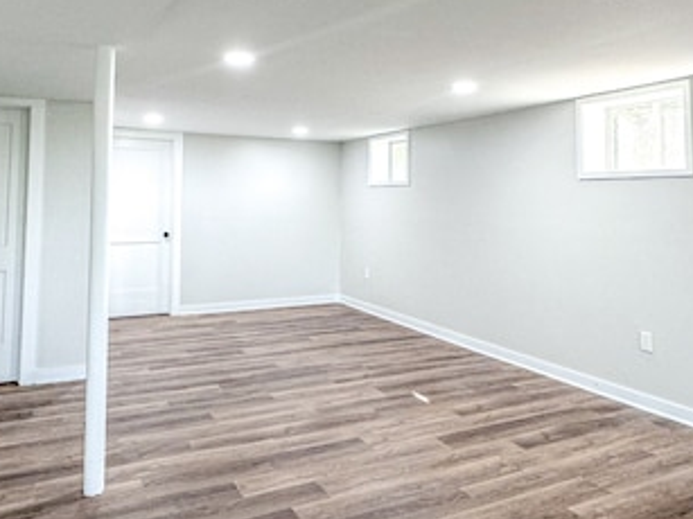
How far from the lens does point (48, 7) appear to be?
211 centimetres

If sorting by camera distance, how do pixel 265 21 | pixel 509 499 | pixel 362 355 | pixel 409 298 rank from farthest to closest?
pixel 409 298 > pixel 362 355 > pixel 509 499 > pixel 265 21

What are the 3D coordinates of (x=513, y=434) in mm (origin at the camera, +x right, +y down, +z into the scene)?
(1004, 1013, 3658)

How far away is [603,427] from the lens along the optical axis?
149 inches

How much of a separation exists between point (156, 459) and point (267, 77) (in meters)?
2.40

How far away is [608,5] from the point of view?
224 cm

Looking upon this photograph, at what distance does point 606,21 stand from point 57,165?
12.8 feet

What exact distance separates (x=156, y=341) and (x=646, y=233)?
4367 mm

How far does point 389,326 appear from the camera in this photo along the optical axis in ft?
21.2

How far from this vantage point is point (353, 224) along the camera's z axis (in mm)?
7380

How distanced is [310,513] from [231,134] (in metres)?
4.94

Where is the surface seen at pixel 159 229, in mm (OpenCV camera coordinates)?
(-2252, -413, 6652)

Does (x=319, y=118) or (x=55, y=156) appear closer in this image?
(x=55, y=156)

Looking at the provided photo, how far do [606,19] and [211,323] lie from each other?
5121 mm

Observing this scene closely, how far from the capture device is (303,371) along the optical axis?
4.81m

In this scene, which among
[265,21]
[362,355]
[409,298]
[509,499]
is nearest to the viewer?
[265,21]

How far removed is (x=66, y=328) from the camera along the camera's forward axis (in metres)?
4.45

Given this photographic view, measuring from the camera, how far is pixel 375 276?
7.00 m

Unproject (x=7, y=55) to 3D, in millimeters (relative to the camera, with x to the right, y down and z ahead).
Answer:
(-1837, -1114, 2827)

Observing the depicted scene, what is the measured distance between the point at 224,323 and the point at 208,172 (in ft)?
6.08

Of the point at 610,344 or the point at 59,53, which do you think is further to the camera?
the point at 610,344

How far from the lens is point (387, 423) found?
3784mm

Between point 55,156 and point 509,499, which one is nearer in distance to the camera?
point 509,499
